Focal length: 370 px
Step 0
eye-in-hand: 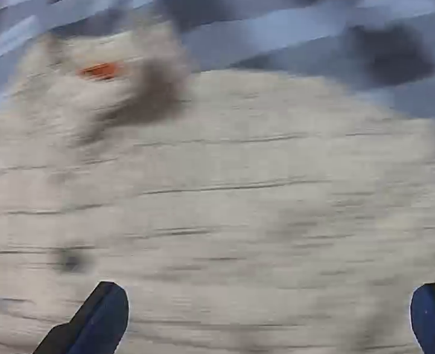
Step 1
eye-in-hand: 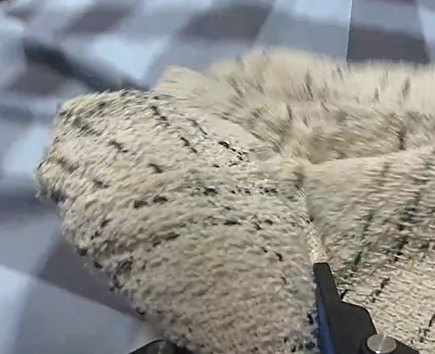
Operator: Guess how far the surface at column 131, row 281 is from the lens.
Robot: 0.092 m
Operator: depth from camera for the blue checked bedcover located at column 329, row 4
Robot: 0.360 m
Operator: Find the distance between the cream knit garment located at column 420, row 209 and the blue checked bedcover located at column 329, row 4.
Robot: 0.320 m
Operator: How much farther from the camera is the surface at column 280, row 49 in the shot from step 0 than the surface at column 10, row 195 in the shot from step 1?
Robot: 0.088 m
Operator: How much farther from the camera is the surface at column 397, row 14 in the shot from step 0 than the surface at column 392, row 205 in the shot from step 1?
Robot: 0.215 m
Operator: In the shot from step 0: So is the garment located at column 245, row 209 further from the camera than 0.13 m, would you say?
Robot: yes
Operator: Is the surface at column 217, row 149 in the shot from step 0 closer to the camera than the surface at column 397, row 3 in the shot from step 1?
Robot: yes
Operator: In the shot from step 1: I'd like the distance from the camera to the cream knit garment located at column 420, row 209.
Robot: 0.116 m
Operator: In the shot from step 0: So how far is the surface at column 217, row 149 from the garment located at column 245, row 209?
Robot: 0.051 m
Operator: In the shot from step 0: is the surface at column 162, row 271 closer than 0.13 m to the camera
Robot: no
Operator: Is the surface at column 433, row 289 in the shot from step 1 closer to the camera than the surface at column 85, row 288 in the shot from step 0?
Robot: yes
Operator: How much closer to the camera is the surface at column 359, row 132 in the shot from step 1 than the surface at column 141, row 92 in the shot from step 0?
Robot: 0.137 m
